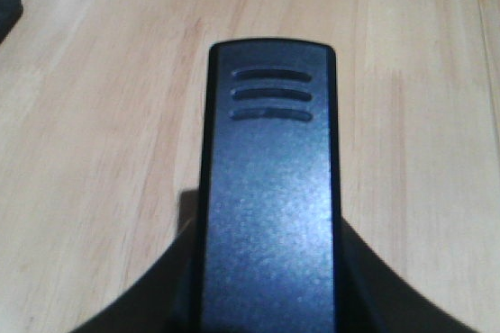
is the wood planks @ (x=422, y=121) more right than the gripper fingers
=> yes
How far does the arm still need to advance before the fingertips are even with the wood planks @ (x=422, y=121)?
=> Approximately 10.8 cm.
